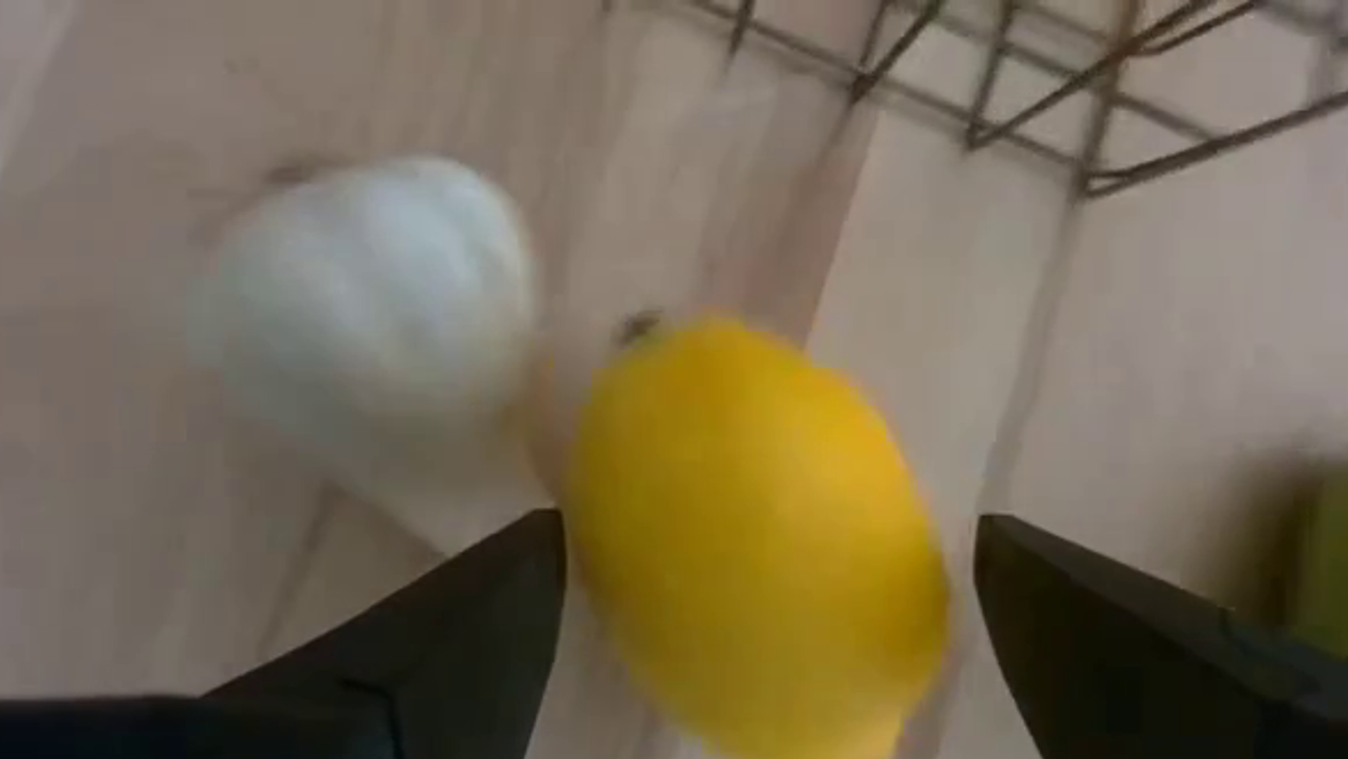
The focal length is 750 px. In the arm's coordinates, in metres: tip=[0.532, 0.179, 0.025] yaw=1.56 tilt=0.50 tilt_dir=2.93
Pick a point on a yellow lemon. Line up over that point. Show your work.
Yellow lemon: pixel (753, 578)
Where the gripper would land: (780, 543)
Gap right in the picture ≈ -0.007 m
Gap up in the picture ≈ -0.003 m
Picture right, in the arm's axes = (cos(yaw), sin(yaw)) = (cos(1.56), sin(1.56)) = (0.011, 1.000)
Picture up, in the arm's axes = (-sin(yaw), cos(yaw)) = (-1.000, 0.011)
Move = gap right * picture right + gap up * picture up = -0.007 * (0.011, 1.000) + (-0.003) * (-1.000, 0.011) = (0.003, -0.007) m
Target = tip + move = (0.532, 0.179) + (0.003, -0.007) = (0.535, 0.172) m
Distance to move = sqrt(0.003^2 + (-0.007)^2) = 0.008 m
Already lined up (within 0.02 m)? 0.008 < 0.02, so yes
